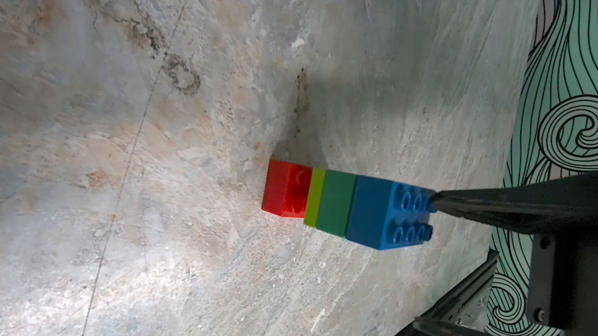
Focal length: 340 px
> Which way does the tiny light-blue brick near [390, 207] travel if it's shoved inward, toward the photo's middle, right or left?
Left
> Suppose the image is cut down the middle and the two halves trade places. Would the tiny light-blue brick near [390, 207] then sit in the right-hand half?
No
